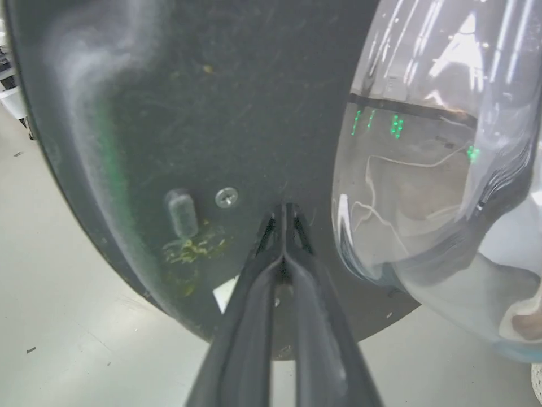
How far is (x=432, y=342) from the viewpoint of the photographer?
0.50m

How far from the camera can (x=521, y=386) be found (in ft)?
1.35

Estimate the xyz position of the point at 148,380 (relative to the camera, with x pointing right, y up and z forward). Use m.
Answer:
(-0.246, -0.355, 0.570)

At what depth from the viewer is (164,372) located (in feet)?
1.88

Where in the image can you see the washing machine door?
(187, 112)

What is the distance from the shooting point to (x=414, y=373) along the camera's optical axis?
474 millimetres

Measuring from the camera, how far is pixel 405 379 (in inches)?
18.61

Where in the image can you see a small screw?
(226, 196)

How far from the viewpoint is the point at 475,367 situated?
17.74 inches

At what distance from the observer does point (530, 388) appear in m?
0.41

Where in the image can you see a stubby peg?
(182, 212)

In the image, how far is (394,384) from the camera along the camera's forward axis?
0.47 meters
